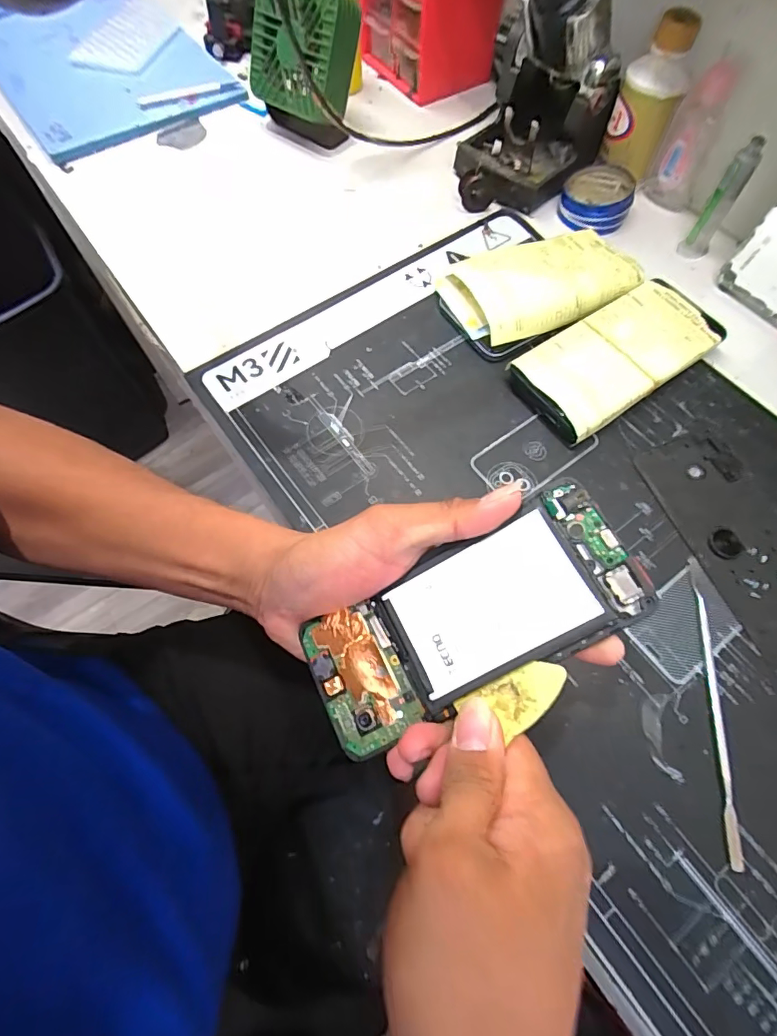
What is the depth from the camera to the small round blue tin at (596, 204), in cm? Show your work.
Edge pixels: (559, 200), (634, 200)
Real size parallel to the image plane ≈ 7.0 cm
Size in pixels = 634 − 559 = 75 px
Focal length ≈ 480 px
Distance from the camera = focal length × real size ÷ size in pixels = 480 × 7.0 ÷ 75 = 44.8 cm
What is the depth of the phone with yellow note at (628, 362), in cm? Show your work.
Edge pixels: (535, 410), (691, 301)
Real size parallel to the image plane ≈ 14.4 cm
Size in pixels = √((691 − 535)² + (410 − 301)²) = 190 px
Distance from the camera = focal length × real size ÷ size in pixels = 480 × 14.4 ÷ 190 = 36.4 cm
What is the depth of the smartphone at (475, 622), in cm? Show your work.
Edge pixels: (319, 696), (619, 541)
Real size parallel to the image plane ≈ 16.0 cm
Size in pixels = √((619 − 319)² + (696 − 541)²) = 338 px
Distance from the camera = focal length × real size ÷ size in pixels = 480 × 16.0 ÷ 338 = 22.7 cm
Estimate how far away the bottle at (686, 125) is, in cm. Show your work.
Edge pixels: (723, 57), (659, 207)
Real size parallel to the image plane ≈ 14.5 cm
Size in pixels = √((723 − 659)² + (207 − 57)²) = 163 px
Distance from the camera = focal length × real size ÷ size in pixels = 480 × 14.5 ÷ 163 = 42.7 cm
